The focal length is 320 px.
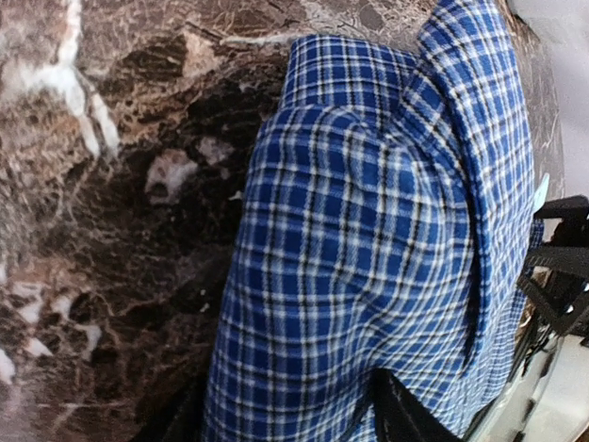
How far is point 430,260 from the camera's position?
0.068 m

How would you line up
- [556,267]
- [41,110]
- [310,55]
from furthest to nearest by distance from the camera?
[556,267]
[310,55]
[41,110]

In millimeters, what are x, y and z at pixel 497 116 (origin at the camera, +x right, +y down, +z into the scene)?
(57, -29, 76)

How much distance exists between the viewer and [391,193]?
65mm

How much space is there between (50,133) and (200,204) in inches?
1.85

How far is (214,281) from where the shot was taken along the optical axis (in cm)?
9.5

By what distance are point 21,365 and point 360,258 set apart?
0.096 metres

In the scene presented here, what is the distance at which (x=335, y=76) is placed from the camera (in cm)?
8.4

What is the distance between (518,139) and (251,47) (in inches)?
3.59

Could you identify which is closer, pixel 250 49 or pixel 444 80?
pixel 444 80

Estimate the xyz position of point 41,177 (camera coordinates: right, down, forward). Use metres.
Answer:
(-0.063, -0.011, 0.064)

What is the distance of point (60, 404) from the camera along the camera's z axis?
0.068 meters

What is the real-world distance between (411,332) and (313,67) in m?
0.077

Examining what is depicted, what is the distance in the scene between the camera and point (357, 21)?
118 millimetres

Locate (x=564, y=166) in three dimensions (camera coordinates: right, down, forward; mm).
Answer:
(485, -97, 436)

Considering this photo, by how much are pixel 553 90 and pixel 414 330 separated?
1.797 ft

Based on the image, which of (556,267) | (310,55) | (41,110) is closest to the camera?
(41,110)

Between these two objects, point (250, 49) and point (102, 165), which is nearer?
point (102, 165)

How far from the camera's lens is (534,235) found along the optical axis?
0.621 feet

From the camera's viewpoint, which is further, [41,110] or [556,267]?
[556,267]

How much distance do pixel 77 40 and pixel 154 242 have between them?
0.199 feet

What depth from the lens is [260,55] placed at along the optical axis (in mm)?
95

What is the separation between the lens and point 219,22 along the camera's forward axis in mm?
86
